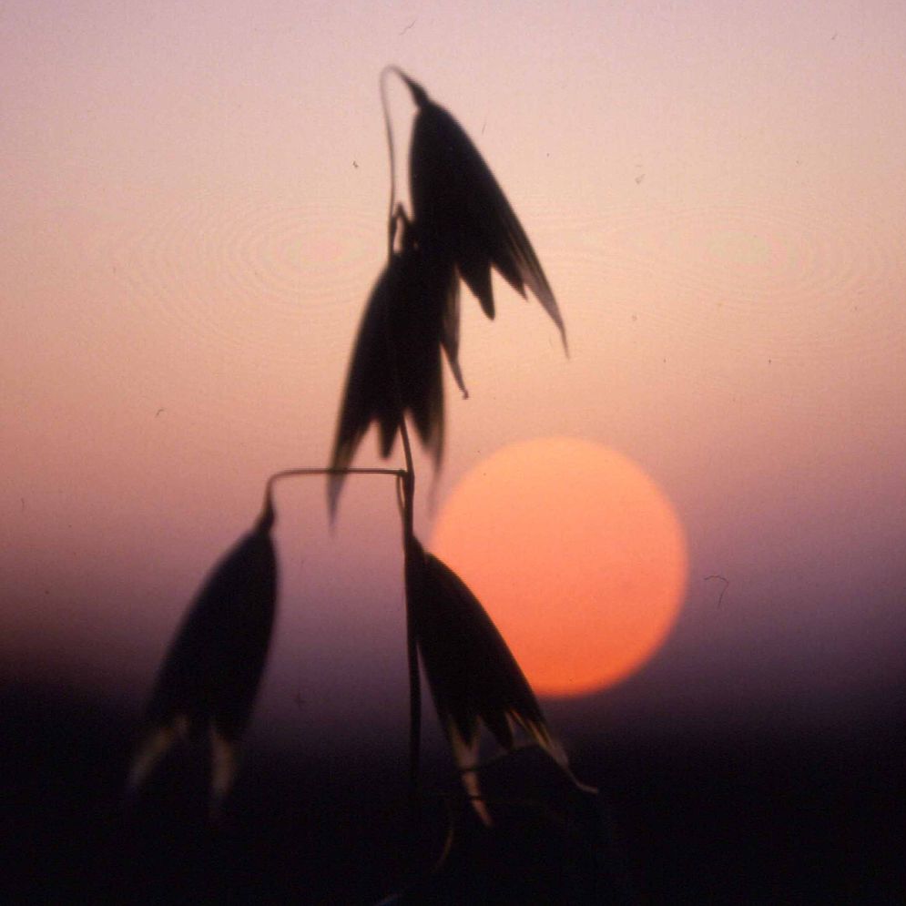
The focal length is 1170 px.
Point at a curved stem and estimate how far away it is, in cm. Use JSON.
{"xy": [406, 453], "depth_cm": 10.2}
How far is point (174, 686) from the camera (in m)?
0.097
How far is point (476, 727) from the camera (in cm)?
10.6
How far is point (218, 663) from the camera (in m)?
0.098
